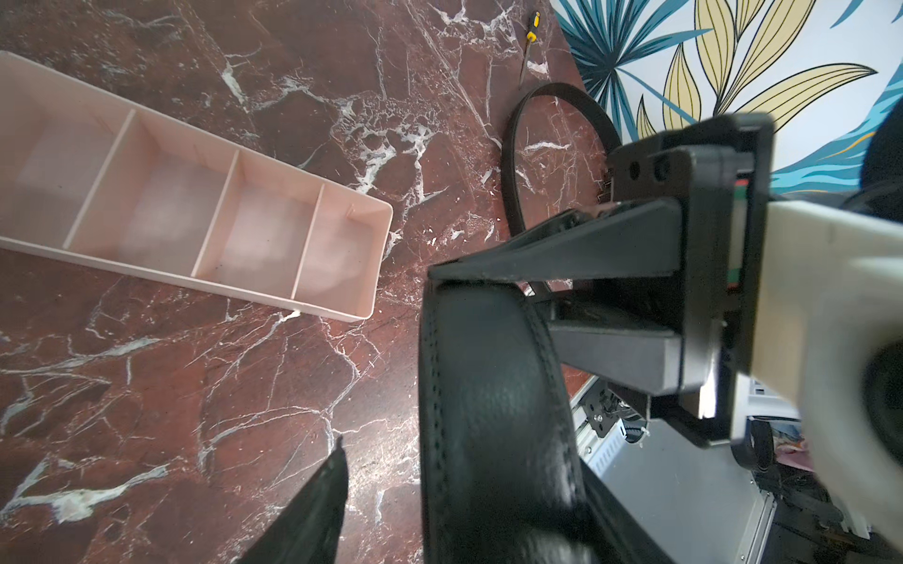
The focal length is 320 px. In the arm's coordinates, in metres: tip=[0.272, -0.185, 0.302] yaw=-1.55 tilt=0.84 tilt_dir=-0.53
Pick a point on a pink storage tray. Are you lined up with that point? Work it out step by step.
Pink storage tray: at (375, 256)
Spot straight below the gripper: (451, 459)
Error right in the image ≈ 0.053 m (measured parallel to the ground, though from here the point appears left of the landing spot)
Error up in the image ≈ 0.139 m
Image right, in the arm's axes = (cos(yaw), sin(yaw)) = (cos(-1.55), sin(-1.55)) = (0.021, -1.000)
Image up, in the arm's axes = (-sin(yaw), cos(yaw)) = (1.000, 0.021)
Move = error right * image right + error up * image up = 0.053 * (0.021, -1.000) + 0.139 * (1.000, 0.021) = (0.140, -0.050) m
Goal = tip + move = (0.272, -0.185) + (0.140, -0.050) = (0.412, -0.235) m
Distance to move = sqrt(0.140^2 + (-0.050)^2) = 0.149 m
Lined up (within 0.02 m)? 0.149 >= 0.02, so no
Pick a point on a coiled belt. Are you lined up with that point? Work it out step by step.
Coiled belt: at (489, 414)
Spot straight below the gripper: (451, 459)
Error right in the image ≈ -0.003 m
Error up in the image ≈ 0.016 m
Image right, in the arm's axes = (cos(yaw), sin(yaw)) = (cos(-1.55), sin(-1.55)) = (0.021, -1.000)
Image up, in the arm's axes = (-sin(yaw), cos(yaw)) = (1.000, 0.021)
Move = error right * image right + error up * image up = -0.003 * (0.021, -1.000) + 0.016 * (1.000, 0.021) = (0.016, 0.003) m
Goal = tip + move = (0.272, -0.185) + (0.016, 0.003) = (0.288, -0.182) m
Distance to move = sqrt(0.016^2 + 0.003^2) = 0.016 m
Lined up (within 0.02 m)? 0.016 < 0.02, so yes
